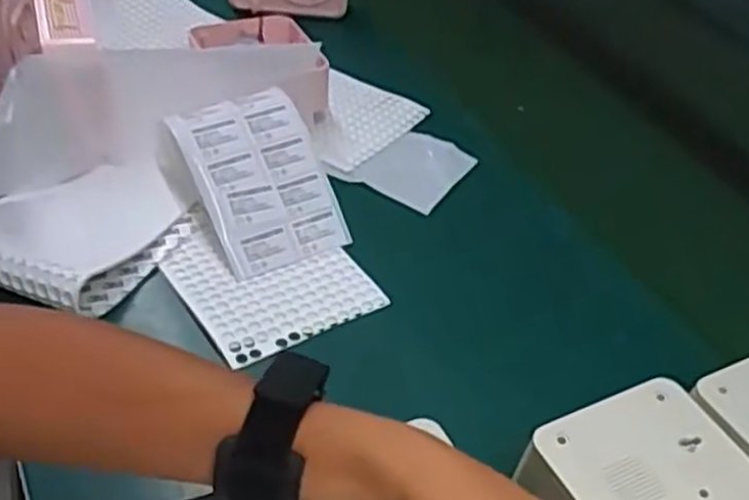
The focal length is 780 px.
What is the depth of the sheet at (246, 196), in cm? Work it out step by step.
Edge pixels: (227, 101), (296, 264)
True size ≈ 13.1 cm
Apparent size = √((296 - 227)² + (264 - 101)²) = 177 px
Distance from the camera = focal length × true size / apparent size = 780 × 13.1 / 177 = 57.7 cm
